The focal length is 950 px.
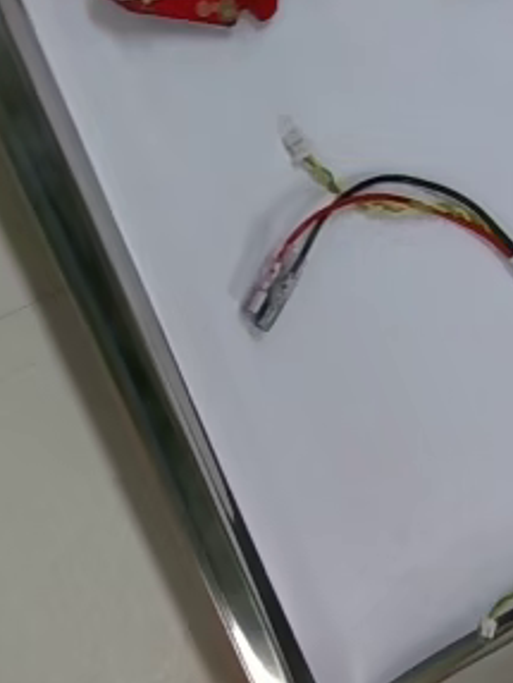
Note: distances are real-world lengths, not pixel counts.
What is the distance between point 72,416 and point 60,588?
0.169 feet

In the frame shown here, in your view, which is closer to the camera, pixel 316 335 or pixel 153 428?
pixel 153 428

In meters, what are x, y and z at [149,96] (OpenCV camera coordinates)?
(-0.029, -0.064, 0.258)

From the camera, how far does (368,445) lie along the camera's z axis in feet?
0.972

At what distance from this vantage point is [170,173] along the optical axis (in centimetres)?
26.3

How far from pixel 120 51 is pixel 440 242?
0.357 feet

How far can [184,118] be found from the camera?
0.861 ft

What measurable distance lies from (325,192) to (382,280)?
3.2 centimetres

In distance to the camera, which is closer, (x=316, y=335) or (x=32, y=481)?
(x=32, y=481)

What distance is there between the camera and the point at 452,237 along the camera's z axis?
297 millimetres

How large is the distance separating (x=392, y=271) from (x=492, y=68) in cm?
6.4

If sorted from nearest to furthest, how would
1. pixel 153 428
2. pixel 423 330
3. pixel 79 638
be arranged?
pixel 153 428 < pixel 79 638 < pixel 423 330

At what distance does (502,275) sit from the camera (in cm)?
30.5

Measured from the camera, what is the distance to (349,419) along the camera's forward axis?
29.3cm

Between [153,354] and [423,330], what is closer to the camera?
[153,354]

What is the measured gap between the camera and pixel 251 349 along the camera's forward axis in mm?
278

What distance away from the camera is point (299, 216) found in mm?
278

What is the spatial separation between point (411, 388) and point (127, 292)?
3.72 inches

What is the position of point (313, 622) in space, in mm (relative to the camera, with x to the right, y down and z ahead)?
(19, 90, 297)

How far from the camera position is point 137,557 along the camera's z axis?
27.3 centimetres

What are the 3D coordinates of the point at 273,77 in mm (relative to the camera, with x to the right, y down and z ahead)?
(4, -70, 271)

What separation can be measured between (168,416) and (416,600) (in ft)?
0.388

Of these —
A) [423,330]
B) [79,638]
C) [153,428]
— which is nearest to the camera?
[153,428]
